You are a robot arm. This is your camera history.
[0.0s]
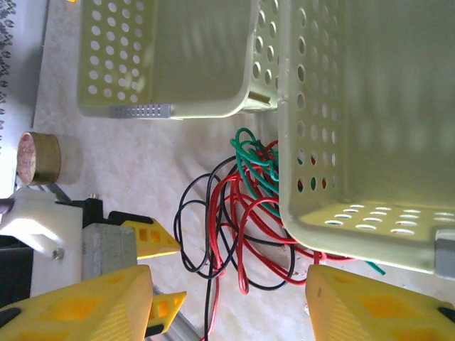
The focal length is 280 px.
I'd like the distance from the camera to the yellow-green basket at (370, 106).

~18.7 cm

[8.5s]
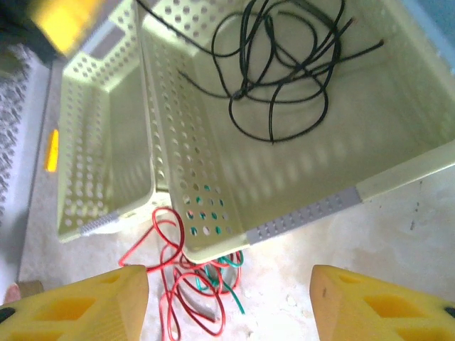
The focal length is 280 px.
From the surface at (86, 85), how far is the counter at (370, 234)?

~49.5 cm

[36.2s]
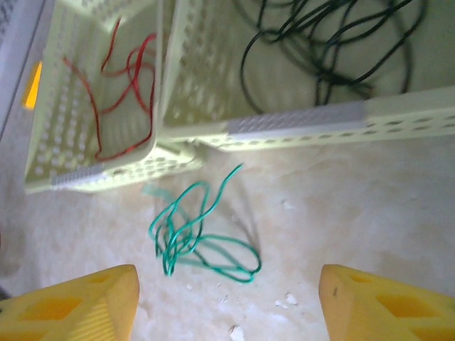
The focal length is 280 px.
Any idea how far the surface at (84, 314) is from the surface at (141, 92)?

~34.6 cm

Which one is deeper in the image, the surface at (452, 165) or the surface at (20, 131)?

the surface at (20, 131)

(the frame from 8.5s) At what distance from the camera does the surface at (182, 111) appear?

~31.2 cm

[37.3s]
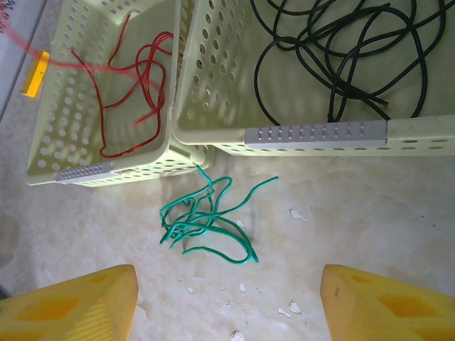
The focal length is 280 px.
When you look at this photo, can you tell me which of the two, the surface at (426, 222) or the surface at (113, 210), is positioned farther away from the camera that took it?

the surface at (113, 210)

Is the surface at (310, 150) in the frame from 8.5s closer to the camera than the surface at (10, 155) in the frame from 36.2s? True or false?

true

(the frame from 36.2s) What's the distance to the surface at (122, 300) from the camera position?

~8.1 cm

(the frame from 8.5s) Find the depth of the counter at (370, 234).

~22.1 cm

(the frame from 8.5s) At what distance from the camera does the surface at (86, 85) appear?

~49.0 cm

